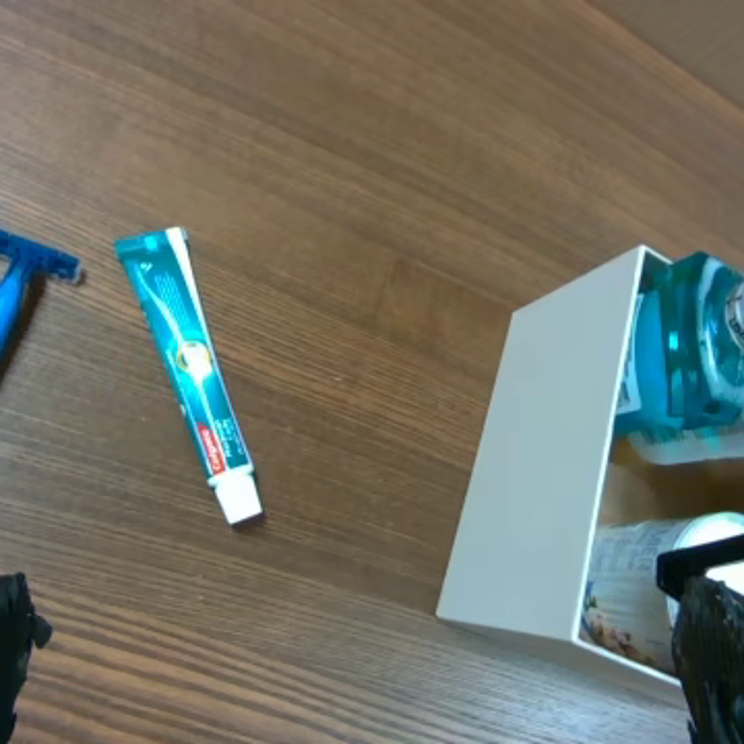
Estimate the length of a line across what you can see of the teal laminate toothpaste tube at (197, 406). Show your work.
Physical size ≈ 14.1 cm
Edge pixels: (148, 235), (232, 523)
Size in the image = √((232 - 148)² + (523 - 235)²) = 300 px
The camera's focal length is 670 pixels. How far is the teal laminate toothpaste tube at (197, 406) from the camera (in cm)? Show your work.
Distance = focal length · physical size / size in the image = 670 · 14.1 / 300 = 31.5 cm
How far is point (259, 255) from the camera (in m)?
0.350
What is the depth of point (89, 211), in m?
0.320
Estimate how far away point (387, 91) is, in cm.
41.0
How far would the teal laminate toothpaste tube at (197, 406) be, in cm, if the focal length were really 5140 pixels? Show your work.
Distance = focal length · physical size / size in the image = 5140 · 14.1 / 300 = 241.6 cm
